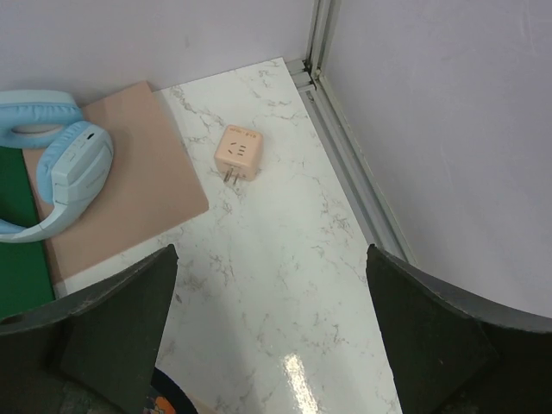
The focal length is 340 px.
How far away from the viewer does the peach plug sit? About 46.8 cm from the camera.
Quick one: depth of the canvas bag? I can't spot any canvas bag.
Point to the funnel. This photo doesn't show any funnel.
